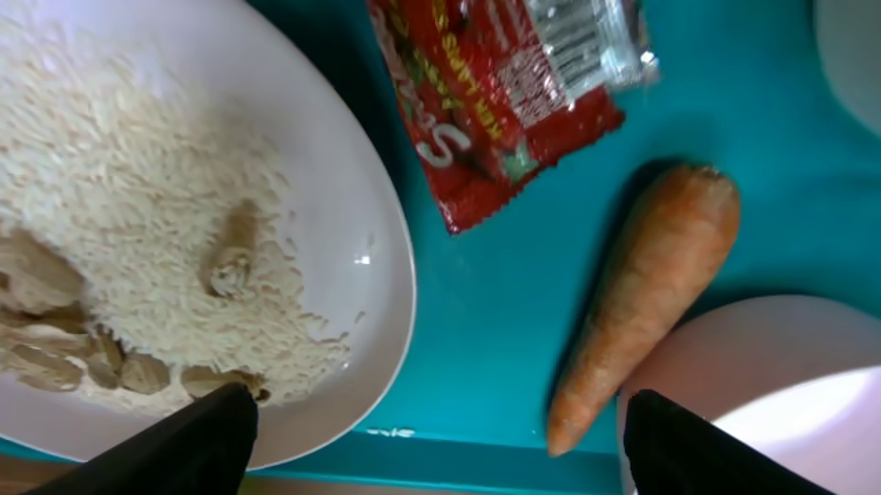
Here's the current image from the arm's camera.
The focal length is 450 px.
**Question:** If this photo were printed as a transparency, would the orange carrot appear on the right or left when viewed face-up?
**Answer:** right

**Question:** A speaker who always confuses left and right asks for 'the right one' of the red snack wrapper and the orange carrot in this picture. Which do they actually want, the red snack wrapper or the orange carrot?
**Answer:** the red snack wrapper

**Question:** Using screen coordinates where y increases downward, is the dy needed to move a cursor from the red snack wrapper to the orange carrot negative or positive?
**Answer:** positive

